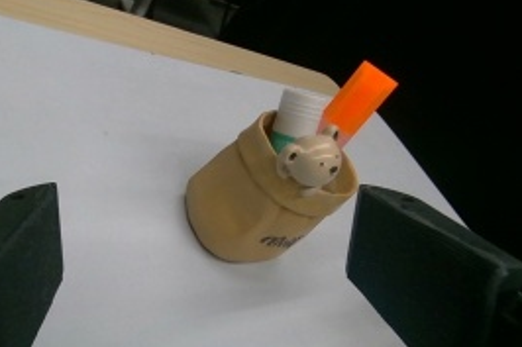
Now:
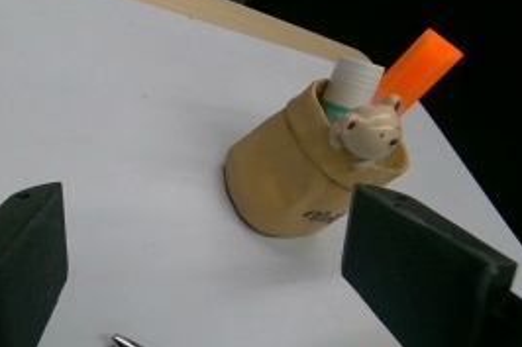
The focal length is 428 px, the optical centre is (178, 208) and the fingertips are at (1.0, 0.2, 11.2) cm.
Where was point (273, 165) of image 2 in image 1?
[228, 195]
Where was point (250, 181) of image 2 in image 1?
[208, 210]
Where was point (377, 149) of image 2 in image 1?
[320, 177]
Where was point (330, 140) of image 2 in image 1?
[277, 169]
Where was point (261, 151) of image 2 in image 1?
[217, 181]
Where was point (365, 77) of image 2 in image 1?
[309, 108]
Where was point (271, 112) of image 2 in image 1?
[225, 144]
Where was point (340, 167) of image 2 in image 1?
[288, 194]
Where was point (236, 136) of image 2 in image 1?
[195, 167]
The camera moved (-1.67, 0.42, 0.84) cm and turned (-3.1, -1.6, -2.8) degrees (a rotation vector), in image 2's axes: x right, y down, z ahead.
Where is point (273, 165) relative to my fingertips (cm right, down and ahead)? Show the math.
Same point in image 1: (228, 195)
Lens distortion: small
Corrected for the turn = (228, 195) rotated by (3.1, 1.6, 2.8) degrees = (241, 174)
Parallax in x = 241 - 273 = -32 px
Pixels from centre = 241 - 178 = 63 px
Depth = (focal length × move right - pixels from centre × move ahead) / parallax = (428 × (-1.67) - 63 × 0.84) / (-32) = (-714.76 - 52.92) / (-32) = -767.68 / (-32) = 24.0 cm
Right of the camera = (x - centre x) × depth / focal length = (273 - 178) × 24.0 / 428 = 5.3 cm
Down from the camera = (y - centre y) × depth / focal length = (165 - 208) × 24.0 / 428 = -2.4 cm
Offset = (right, down, depth) - fingertips = (5.3, -2.4, 24.0) - (1.0, 0.2, 11.2) = (4.3, -2.6, 12.8) cm
Would closing now pinch that exact spot? no
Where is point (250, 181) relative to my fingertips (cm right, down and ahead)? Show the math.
Same point in image 1: (208, 210)
Lens distortion: small
Corrected for the turn = (208, 210) rotated by (3.1, 1.6, 2.8) degrees = (221, 189)
Parallax in x = 221 - 250 = -29 px
Pixels from centre = 221 - 178 = 43 px
Depth = (focal length × move right - pixels from centre × move ahead) / parallax = (428 × (-1.67) - 43 × 0.84) / (-29) = (-714.76 - 36.12) / (-29) = -750.88 / (-29) = 25.9 cm
Right of the camera = (x - centre x) × depth / focal length = (250 - 178) × 25.9 / 428 = 4.4 cm
Down from the camera = (y - centre y) × depth / focal length = (181 - 208) × 25.9 / 428 = -1.6 cm
Offset = (right, down, depth) - fingertips = (4.4, -1.6, 25.9) - (1.0, 0.2, 11.2) = (3.4, -1.8, 14.7) cm
Would closing now pinch that exact spot? no
